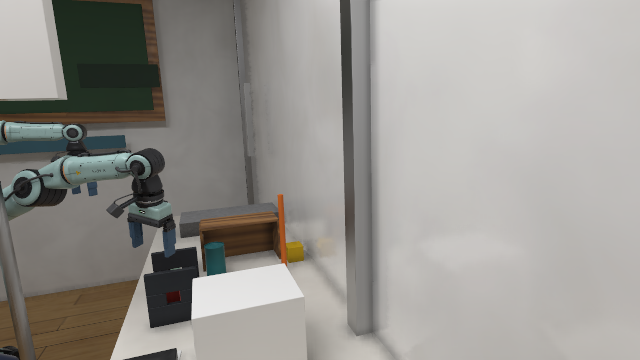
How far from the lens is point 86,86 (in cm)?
243.0

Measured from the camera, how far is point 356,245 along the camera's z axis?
84.2cm

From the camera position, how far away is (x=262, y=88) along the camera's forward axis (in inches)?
80.52

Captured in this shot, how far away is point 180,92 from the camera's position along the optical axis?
2.724 meters

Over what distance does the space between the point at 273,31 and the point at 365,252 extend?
1.215 m

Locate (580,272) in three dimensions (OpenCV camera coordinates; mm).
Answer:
(277, 98, 378)

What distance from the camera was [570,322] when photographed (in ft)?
1.291

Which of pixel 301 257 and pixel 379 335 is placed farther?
pixel 301 257

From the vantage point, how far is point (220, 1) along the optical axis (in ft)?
8.897

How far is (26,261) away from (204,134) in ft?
5.113

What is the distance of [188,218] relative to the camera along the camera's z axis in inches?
68.18

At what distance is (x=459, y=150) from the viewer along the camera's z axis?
0.537 m

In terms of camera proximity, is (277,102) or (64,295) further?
(64,295)

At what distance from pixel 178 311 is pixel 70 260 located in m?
2.274

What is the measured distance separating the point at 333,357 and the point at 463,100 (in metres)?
0.623

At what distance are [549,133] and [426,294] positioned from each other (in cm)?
37.4

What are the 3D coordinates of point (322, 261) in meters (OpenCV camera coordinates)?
(0.009, 0.286, 1.250)

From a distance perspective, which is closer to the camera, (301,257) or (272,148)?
(301,257)

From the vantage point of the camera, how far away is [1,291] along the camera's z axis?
255.6cm

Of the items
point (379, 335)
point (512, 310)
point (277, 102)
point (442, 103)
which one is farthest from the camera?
point (277, 102)

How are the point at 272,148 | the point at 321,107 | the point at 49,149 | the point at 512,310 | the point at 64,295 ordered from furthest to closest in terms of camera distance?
the point at 64,295 → the point at 49,149 → the point at 272,148 → the point at 321,107 → the point at 512,310

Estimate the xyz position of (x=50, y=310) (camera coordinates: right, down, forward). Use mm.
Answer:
(-1833, 887, 2418)

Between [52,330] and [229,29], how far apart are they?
2367mm
